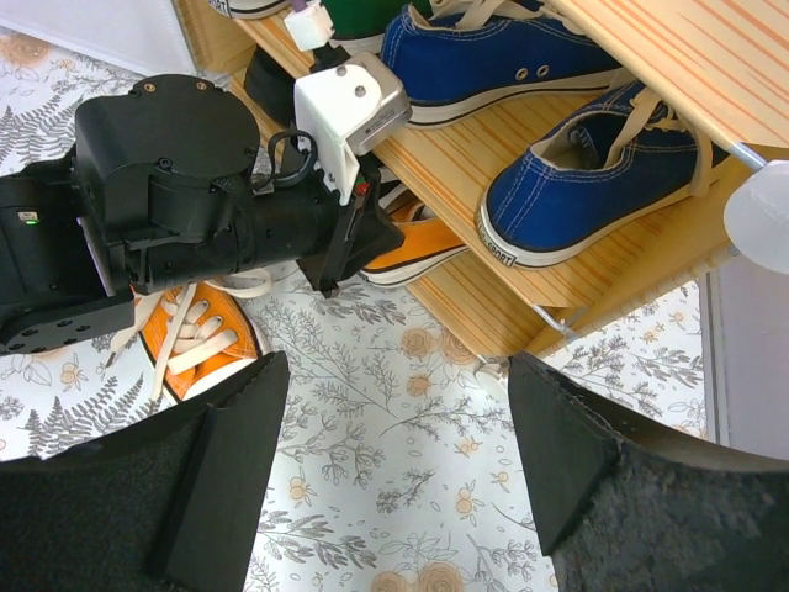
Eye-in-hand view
Q: Would it be wrong to say the blue shoe seen at column 623, row 159 is in the left half of the picture? Format: JSON
A: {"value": "yes"}
Q: If the screen darkens row by row starting at the top, which of the orange shoe seen at column 195, row 329 or the blue shoe seen at column 623, row 159 goes dark first? Format: JSON
A: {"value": "the blue shoe"}
Q: Is it true that the orange shoe seen at column 195, row 329 is anywhere but the right half of the image? Format: JSON
A: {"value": "yes"}
Q: After a top-bottom mirror of this image, would the blue shoe seen at column 623, row 159 sit in the left or right half? Format: JSON
A: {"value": "right"}
Q: If a printer prints this photo starting from its top edge, which of the blue shoe seen at column 623, row 159 or the orange shoe seen at column 195, row 329 gets printed first? Format: JSON
A: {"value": "the blue shoe"}
